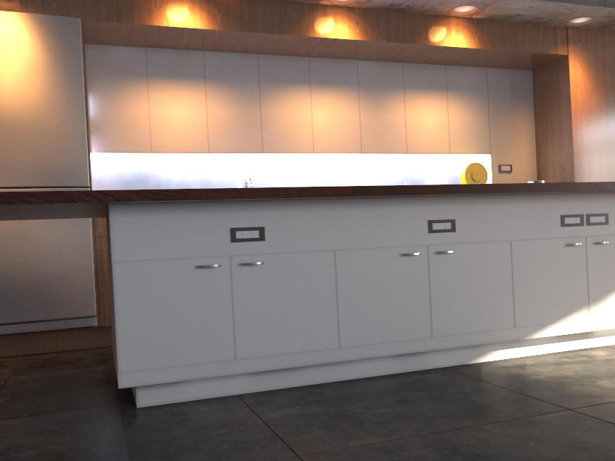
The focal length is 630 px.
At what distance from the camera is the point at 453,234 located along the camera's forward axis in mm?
3307

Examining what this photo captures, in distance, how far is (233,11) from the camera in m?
5.16

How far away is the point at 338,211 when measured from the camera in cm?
311

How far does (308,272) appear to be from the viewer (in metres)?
3.05

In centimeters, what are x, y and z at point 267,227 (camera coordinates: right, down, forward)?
(-19, -1, 299)

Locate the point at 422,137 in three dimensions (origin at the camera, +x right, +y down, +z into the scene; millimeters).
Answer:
(1139, -921, 6269)

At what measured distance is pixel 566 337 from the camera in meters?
3.59

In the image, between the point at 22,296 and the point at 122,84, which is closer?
the point at 22,296

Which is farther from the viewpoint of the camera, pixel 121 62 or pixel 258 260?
pixel 121 62

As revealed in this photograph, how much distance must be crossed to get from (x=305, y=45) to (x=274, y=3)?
1.59 feet

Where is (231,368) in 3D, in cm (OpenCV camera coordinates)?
(-35, 64, 292)

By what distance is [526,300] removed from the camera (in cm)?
344

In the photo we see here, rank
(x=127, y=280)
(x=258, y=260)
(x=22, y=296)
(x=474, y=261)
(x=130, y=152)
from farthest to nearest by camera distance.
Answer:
(x=130, y=152)
(x=22, y=296)
(x=474, y=261)
(x=258, y=260)
(x=127, y=280)

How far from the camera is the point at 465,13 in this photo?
225 inches

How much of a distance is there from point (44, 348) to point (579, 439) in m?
3.86

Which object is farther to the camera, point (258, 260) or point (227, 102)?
point (227, 102)

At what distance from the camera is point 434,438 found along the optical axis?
215 centimetres

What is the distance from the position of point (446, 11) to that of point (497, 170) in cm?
175

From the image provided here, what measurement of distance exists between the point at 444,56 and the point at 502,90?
2.97 feet

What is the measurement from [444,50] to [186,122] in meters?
2.45

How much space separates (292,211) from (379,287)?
594mm

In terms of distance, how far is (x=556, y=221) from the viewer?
11.5ft

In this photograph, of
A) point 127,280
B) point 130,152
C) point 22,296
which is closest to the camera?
point 127,280
